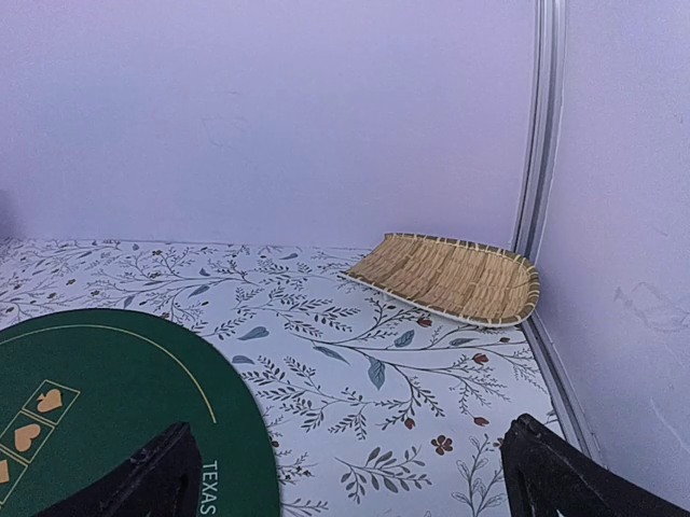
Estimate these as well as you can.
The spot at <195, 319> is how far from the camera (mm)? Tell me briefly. About 373 mm from the camera.
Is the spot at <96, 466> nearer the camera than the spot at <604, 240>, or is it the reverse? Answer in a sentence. The spot at <96, 466> sits closer.
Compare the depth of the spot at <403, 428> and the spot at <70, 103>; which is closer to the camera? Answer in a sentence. Pretty sure it's the spot at <403, 428>.
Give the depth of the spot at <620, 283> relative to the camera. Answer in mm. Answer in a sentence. That's 263 mm.
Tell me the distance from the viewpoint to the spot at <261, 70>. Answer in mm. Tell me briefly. Approximately 423 mm.
